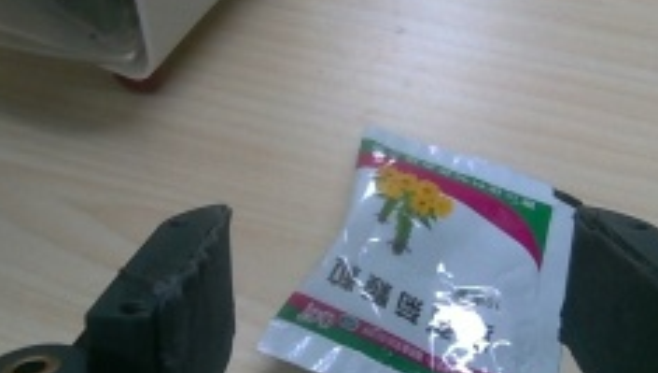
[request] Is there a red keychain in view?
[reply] No.
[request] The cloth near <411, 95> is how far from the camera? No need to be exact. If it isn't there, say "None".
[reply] None
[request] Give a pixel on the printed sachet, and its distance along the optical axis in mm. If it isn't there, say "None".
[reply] <429, 287>, 153 mm
